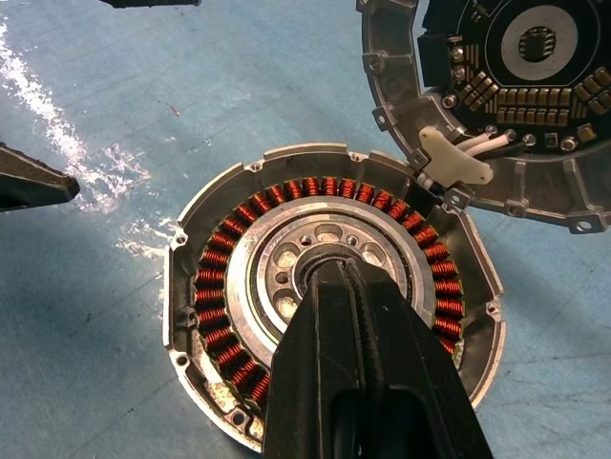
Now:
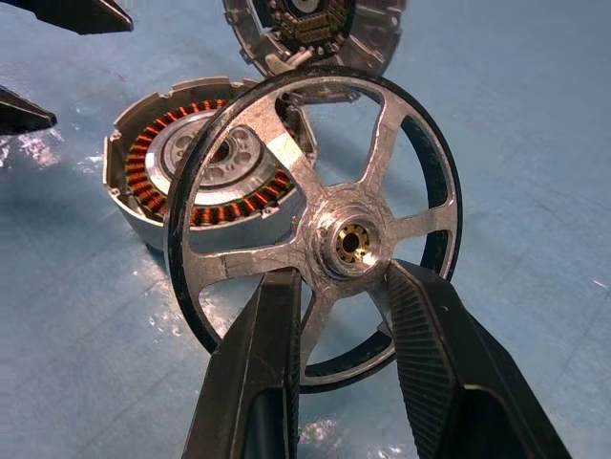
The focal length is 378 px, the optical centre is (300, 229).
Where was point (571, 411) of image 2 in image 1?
out of view
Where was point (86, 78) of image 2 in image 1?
[128, 108]
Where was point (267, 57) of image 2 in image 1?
[424, 131]
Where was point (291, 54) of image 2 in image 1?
[468, 133]
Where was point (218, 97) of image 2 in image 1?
[326, 171]
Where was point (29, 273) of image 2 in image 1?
[30, 438]
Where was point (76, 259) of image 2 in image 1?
[104, 416]
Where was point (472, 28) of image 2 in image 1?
out of view
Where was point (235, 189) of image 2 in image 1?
hidden
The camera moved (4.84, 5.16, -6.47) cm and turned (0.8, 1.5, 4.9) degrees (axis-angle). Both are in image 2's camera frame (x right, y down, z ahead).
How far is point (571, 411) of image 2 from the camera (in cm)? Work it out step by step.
Same point in image 1: out of view, so can't triangulate
Depth ~ 15.6 cm
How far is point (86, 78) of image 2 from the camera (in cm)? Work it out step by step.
Same point in image 1: (128, 108)
Lens distortion: small
With the camera's turn undone = (128, 108) rotated by (-0.8, -1.5, -4.9) degrees = (107, 128)
Parallax in y = 128 - 78 = 50 px
Pixels from centre = 128 - 229 = -101 px
Depth = (focal length * move down - pixels from centre * move ahead) / parallax = (378 * 5.16 - (-101) * (-6.47)) / 50 = (1950.48 - 653.47) / 50 = 1297.01 / 50 = 25.9 cm
